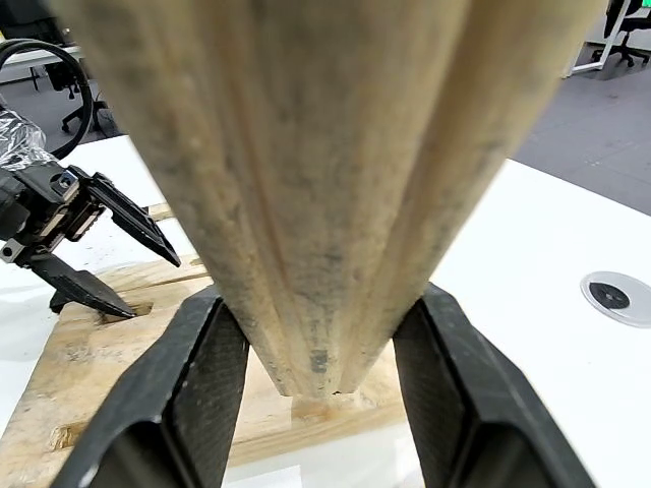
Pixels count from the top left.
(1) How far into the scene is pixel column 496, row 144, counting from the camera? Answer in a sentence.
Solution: The depth at pixel column 496, row 144 is 0.040 meters.
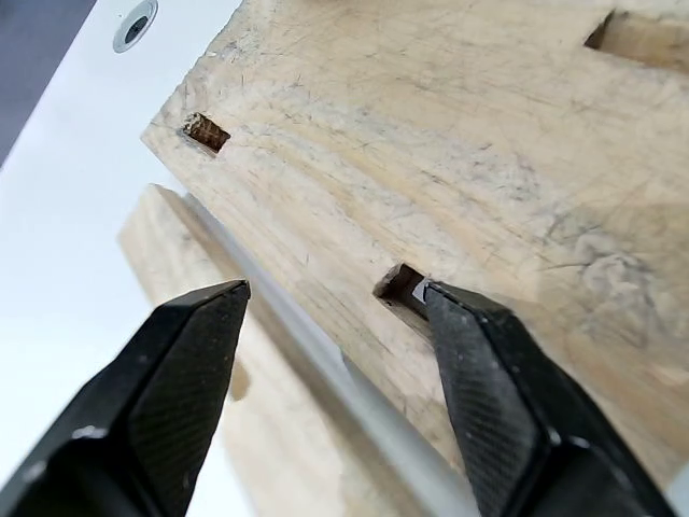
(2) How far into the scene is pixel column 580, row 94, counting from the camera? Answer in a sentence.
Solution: The depth at pixel column 580, row 94 is 0.096 meters.
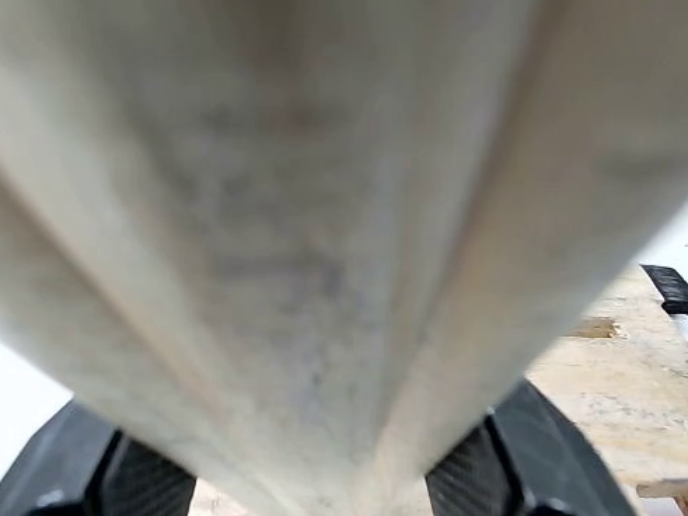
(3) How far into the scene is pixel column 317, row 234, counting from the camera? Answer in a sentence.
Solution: The depth at pixel column 317, row 234 is 0.036 meters.
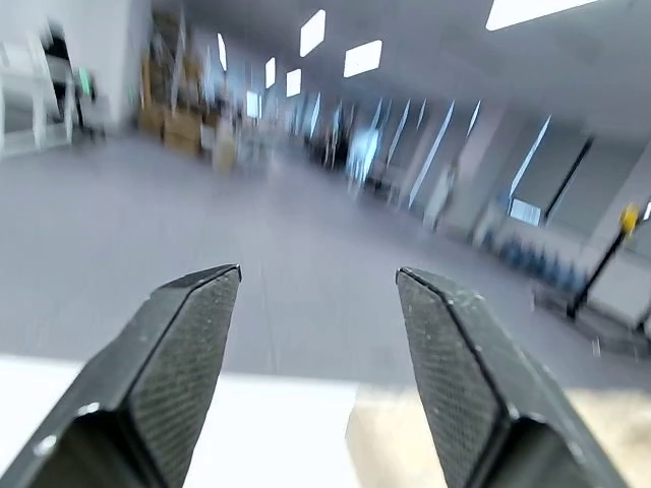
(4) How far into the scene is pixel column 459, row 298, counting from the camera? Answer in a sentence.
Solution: The depth at pixel column 459, row 298 is 0.069 meters.
